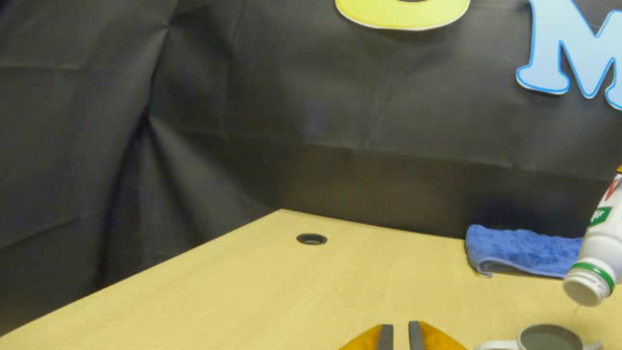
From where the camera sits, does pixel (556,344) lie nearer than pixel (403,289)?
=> Yes.
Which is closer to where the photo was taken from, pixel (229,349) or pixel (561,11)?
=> Pixel (229,349).
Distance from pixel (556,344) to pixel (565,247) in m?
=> 0.436 m.
